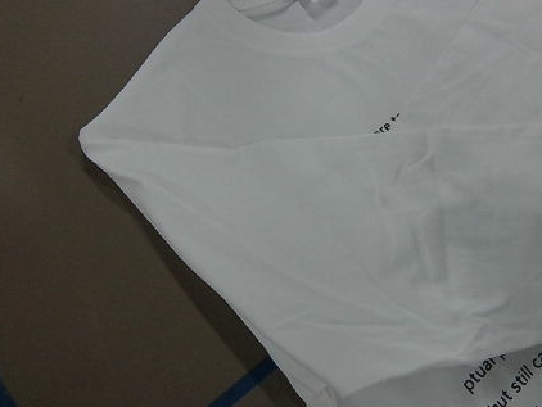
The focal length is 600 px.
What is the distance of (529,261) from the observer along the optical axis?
1.401 ft

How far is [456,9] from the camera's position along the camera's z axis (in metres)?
0.526

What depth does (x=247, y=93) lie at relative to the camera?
1.604 feet

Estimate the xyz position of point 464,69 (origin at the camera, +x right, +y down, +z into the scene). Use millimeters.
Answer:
(166, -115, 499)

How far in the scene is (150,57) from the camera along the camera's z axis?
1.650ft

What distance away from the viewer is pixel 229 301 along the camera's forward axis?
16.47 inches

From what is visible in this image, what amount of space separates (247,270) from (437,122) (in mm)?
196

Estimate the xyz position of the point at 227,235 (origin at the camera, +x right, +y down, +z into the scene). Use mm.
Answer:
(-31, 23, 439)

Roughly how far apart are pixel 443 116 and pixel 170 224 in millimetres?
235

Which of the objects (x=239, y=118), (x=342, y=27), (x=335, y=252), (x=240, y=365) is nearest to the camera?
(x=240, y=365)

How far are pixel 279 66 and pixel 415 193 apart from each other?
0.516 feet

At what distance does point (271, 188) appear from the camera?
1.493 feet

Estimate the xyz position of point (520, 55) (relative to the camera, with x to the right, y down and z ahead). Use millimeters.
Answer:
(219, -129, 506)

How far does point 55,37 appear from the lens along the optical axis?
20.08 inches

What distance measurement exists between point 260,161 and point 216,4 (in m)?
0.159

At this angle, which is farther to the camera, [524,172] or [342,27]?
[342,27]

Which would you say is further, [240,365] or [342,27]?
[342,27]

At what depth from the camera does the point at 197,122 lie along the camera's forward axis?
47.8cm

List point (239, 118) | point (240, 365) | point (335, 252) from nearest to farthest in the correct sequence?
point (240, 365) → point (335, 252) → point (239, 118)

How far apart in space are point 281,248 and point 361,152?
0.102m

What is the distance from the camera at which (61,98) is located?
487 millimetres

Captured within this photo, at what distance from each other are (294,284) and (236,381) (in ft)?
0.248

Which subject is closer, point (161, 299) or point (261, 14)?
point (161, 299)
